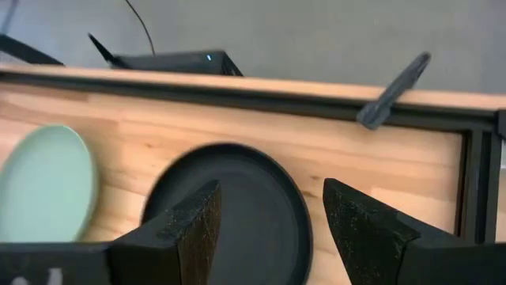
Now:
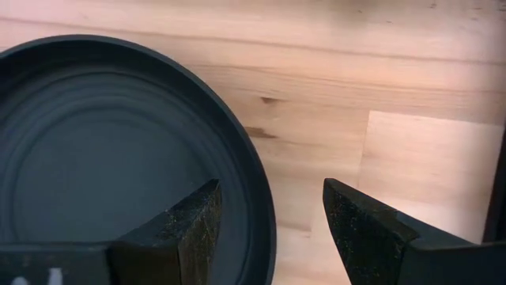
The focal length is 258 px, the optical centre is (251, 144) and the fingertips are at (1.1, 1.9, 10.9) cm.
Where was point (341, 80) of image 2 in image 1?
[356, 169]
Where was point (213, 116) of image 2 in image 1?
[285, 183]
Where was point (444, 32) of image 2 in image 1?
[415, 147]
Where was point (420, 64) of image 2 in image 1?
[401, 163]
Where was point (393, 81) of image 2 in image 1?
[385, 171]
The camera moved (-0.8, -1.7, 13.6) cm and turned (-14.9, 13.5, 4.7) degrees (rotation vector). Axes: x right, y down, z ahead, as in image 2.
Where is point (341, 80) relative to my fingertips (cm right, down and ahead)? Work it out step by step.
Same point in image 1: (356, 169)
Lens distortion: small
With the camera's turn undone = (356, 169) rotated by (14.9, -13.5, -4.7) degrees = (290, 96)
Parallax in x = 290 − 341 = -51 px
Pixels from centre = 290 − 251 = 39 px
Depth = (focal length × move right − pixels from centre × move ahead) / parallax = (258 × (-0.8) − 39 × 13.6) / (-51) = (-206.4 − 530.4) / (-51) = -736.8 / (-51) = 14.4 cm
Right of the camera = (x − centre x) × depth / focal length = (341 − 251) × 14.4 / 258 = 5.0 cm
Down from the camera = (y − centre y) × depth / focal length = (80 − 144) × 14.4 / 258 = -3.6 cm
Offset = (right, down, depth) − fingertips = (5.0, -3.6, 14.4) − (1.1, 1.9, 10.9) = (3.9, -5.5, 3.5) cm
Would closing now pinch that exact spot? no
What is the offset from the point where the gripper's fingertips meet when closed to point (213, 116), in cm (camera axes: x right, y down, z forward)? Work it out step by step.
Same point in image 1: (285, 183)
Lens distortion: small
With the camera's turn undone = (285, 183) rotated by (14.9, -13.5, -4.7) degrees = (224, 115)
Parallax in x = 224 − 213 = 11 px
Pixels from centre = 224 − 251 = -27 px
Depth = (focal length × move right − pixels from centre × move ahead) / parallax = (258 × (-0.8) − (-27) × 13.6) / 11 = (-206.4 − (-367.2)) / 11 = 160.8 / 11 = 14.6 cm
Right of the camera = (x − centre x) × depth / focal length = (213 − 251) × 14.6 / 258 = -2.2 cm
Down from the camera = (y − centre y) × depth / focal length = (116 − 144) × 14.6 / 258 = -1.6 cm
Offset = (right, down, depth) − fingertips = (-2.2, -1.6, 14.6) − (1.1, 1.9, 10.9) = (-3.3, -3.5, 3.7) cm
Would closing now pinch that exact spot? no
